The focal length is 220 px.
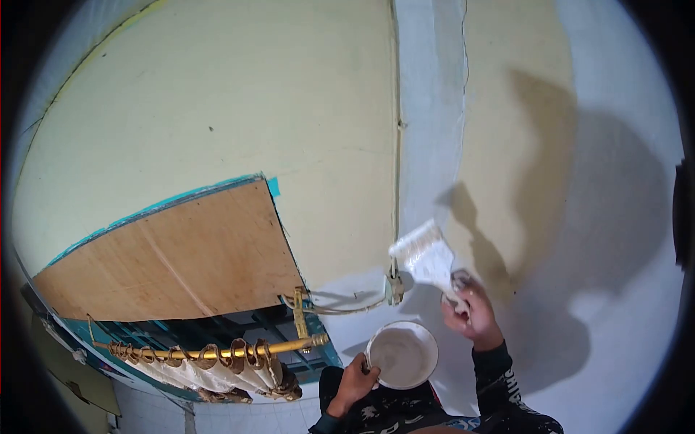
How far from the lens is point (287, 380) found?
72.2cm

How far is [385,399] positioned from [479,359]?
0.300 meters

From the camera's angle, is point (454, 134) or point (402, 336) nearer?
point (454, 134)

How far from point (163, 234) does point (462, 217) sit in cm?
69.4

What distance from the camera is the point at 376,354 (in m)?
0.589

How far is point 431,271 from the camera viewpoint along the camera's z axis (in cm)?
32.1

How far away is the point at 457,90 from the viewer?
37.0cm

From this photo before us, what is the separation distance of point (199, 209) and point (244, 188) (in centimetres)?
10.8

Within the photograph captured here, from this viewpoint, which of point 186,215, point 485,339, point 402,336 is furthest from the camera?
point 402,336

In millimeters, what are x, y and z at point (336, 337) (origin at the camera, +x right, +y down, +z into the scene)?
(-66, 493, 810)

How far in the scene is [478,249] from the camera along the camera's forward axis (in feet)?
1.534

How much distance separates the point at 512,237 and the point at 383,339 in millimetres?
490

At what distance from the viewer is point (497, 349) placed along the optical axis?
275 mm

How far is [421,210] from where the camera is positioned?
1.743 ft

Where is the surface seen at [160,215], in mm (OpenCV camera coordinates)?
(-387, -1, 323)

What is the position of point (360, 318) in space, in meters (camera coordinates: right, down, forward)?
(0.028, 0.363, 0.733)

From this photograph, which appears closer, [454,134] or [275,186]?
[275,186]

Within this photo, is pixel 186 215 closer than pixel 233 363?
Yes

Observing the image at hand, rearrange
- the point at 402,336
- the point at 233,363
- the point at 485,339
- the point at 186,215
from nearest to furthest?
the point at 485,339 → the point at 186,215 → the point at 233,363 → the point at 402,336

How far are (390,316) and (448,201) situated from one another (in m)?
0.508

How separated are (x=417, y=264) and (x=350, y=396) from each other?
31.5cm

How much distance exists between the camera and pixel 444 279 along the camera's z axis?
0.313m

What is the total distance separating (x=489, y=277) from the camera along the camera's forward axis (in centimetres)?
43.7
